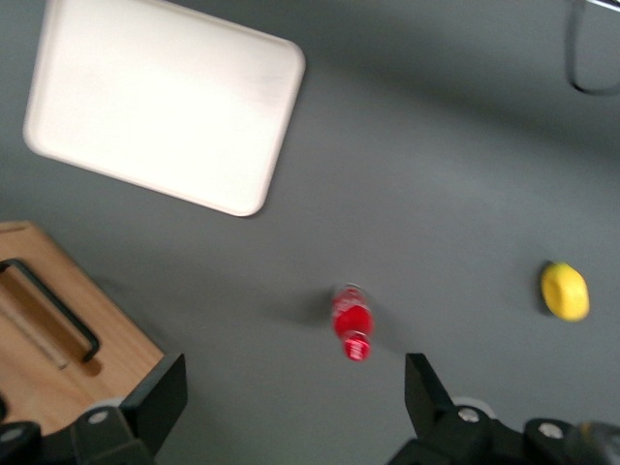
Q: Let me know the depth of the cabinet @ (38,377). (Unit: centimetres) Answer in a sentence.
A: I'd estimate 41.9 cm.
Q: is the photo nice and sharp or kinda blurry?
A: a bit soft and blurry
Q: What depth would a depth sensor at the camera report for the spot at pixel (377,235) in centimetres? Answer in a sentence.
A: It's about 58.3 cm away.
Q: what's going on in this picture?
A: a view down at a grey surface with a white tray, a small red bottle, a yellow object and a wooden piece with a black handle, with black gripper parts along the bottom edge.
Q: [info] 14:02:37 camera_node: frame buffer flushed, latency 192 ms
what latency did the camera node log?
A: 192 ms
